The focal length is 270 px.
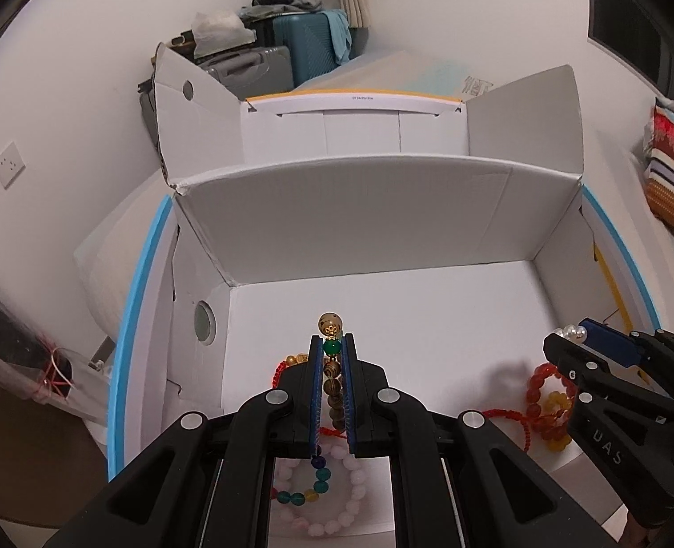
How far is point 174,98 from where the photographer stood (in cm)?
14.8

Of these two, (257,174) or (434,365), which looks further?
(434,365)

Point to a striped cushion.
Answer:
(671,184)

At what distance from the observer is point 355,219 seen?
0.636 ft

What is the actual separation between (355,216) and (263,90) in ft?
2.394

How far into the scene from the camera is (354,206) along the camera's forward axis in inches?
7.23

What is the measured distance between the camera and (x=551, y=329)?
0.682 feet

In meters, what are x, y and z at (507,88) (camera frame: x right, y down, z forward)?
(0.217, -0.235, 0.235)

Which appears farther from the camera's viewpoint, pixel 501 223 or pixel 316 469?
pixel 501 223

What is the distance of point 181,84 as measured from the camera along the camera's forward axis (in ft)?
0.507

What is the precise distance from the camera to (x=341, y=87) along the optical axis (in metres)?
0.632

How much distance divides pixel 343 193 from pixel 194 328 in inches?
5.42

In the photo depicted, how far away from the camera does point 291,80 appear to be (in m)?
0.745

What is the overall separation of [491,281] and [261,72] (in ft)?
2.628

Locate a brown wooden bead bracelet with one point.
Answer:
[330,325]

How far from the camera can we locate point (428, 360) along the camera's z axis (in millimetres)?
203

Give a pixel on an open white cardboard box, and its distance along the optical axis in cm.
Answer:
(377, 219), 19.6 cm

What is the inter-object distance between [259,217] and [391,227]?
0.098 metres

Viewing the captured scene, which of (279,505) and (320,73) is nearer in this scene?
(279,505)

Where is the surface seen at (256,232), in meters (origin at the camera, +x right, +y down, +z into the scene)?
(-0.059, -0.030, 0.193)
